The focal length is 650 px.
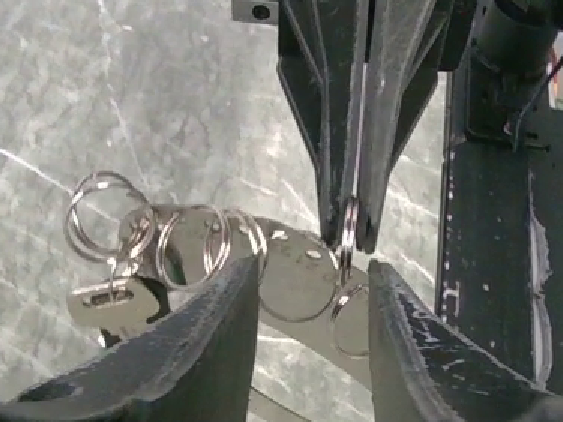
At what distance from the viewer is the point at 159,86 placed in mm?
529

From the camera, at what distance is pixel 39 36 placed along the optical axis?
21.93 inches

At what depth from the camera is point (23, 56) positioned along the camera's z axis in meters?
0.544

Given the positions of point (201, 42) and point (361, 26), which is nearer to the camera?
point (361, 26)

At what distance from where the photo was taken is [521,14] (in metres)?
0.482

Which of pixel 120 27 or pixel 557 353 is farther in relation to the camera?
pixel 120 27

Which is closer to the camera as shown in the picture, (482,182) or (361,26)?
(361,26)

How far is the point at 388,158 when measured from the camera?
0.159 m

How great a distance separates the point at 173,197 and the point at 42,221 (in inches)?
3.47

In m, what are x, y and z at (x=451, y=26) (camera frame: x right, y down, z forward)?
(0.053, -0.058, 0.196)

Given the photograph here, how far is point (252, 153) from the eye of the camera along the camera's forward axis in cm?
49.4

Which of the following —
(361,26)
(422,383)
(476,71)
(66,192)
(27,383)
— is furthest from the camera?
(476,71)

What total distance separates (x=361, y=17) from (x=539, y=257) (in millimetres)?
339

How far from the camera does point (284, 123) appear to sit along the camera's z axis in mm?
512

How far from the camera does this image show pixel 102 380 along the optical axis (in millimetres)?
82

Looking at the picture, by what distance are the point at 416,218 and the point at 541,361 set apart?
0.129 m

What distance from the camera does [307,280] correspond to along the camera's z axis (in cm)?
16.5

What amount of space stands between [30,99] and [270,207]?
0.211 m

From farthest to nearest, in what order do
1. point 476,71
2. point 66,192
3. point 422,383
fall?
point 476,71, point 66,192, point 422,383

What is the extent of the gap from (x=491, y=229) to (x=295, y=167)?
151 mm

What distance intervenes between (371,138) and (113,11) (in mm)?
481

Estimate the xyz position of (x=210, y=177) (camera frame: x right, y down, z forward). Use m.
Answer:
(-0.050, -0.025, 0.480)

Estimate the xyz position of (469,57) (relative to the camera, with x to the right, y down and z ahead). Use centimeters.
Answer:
(16.1, -13.1, 54.0)
